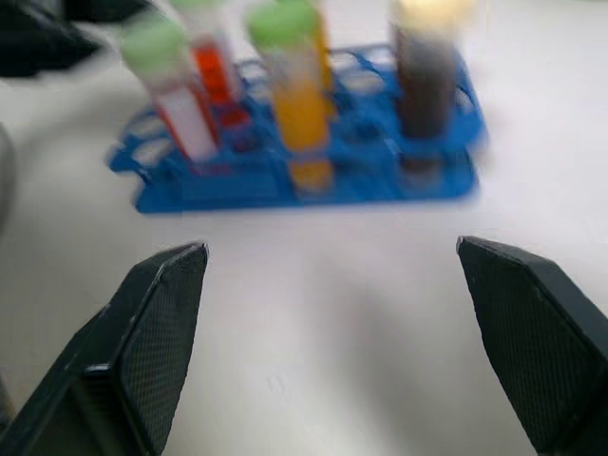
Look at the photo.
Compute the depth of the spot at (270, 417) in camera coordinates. 17.2 cm from the camera.
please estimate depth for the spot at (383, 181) The camera is 23.3 cm from the spot at (383, 181).
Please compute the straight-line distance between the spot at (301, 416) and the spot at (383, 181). Roughly 14.1 cm in a straight line.
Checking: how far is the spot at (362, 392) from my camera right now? Its depth is about 16.9 cm.
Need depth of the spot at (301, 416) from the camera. Somewhere near 17.0 cm.
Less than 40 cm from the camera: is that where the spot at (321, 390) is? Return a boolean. True
